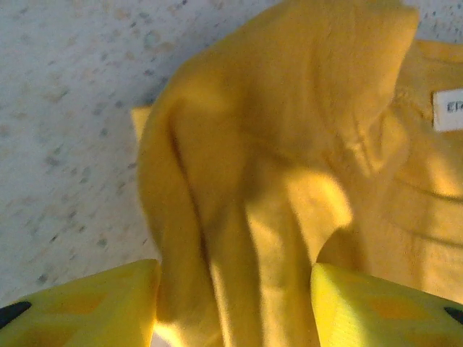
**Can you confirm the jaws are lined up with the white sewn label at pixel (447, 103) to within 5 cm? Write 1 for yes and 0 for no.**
0

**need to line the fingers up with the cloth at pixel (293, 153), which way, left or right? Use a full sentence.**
For alignment with the cloth at pixel (293, 153), the direction of travel is right.

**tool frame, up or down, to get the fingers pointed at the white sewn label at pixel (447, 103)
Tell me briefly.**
It's up.

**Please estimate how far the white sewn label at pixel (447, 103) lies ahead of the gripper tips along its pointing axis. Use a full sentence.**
Ignoring sideways offset, the white sewn label at pixel (447, 103) is ahead of the fingertips along the gripper's pointing direction by 5.3 cm.

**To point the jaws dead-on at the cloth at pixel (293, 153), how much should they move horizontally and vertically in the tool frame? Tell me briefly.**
Move 1.8 cm right and 3.8 cm up.

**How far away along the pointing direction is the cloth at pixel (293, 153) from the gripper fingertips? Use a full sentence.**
Measured along the approach axis, the fingertips are short of the cloth at pixel (293, 153) by 1.5 cm.

